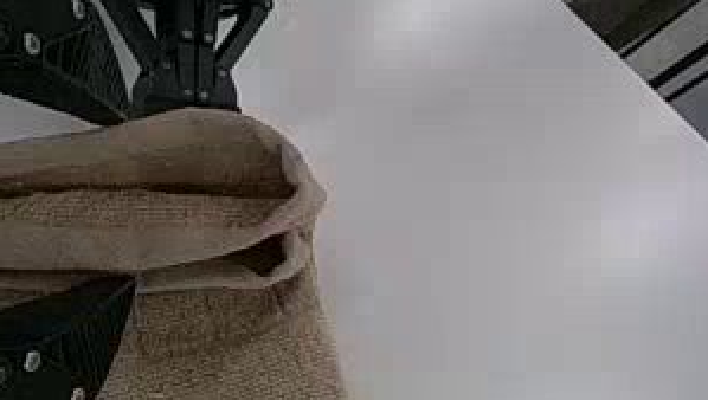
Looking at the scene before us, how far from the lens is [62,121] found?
262mm

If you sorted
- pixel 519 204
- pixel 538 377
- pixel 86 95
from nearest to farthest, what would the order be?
pixel 86 95 < pixel 538 377 < pixel 519 204

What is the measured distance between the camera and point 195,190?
0.240 meters

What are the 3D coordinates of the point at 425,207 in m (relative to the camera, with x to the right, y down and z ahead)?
(0.048, 0.005, 0.360)

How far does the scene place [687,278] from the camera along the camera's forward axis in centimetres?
48.0

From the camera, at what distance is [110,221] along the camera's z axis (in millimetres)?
208

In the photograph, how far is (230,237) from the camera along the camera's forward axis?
221 mm

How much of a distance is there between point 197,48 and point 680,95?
3018 millimetres

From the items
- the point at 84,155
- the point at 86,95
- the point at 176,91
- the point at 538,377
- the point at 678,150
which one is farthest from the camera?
the point at 678,150

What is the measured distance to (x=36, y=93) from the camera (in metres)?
0.158

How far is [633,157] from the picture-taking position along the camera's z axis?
543 millimetres

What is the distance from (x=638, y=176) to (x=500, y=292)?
0.265 m

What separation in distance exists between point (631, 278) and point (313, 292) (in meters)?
0.303

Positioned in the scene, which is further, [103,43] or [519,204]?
[519,204]

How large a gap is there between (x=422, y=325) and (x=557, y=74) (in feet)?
1.190

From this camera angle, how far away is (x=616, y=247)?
0.450 meters

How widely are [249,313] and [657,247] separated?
15.74 inches

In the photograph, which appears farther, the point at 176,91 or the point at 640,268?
the point at 640,268

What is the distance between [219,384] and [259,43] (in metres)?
0.237

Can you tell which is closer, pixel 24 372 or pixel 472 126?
pixel 24 372

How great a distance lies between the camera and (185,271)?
0.754 ft

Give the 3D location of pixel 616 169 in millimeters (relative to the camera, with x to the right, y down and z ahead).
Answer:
(253, -30, 515)

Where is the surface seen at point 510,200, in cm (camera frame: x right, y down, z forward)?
(12.1, 0.0, 41.1)
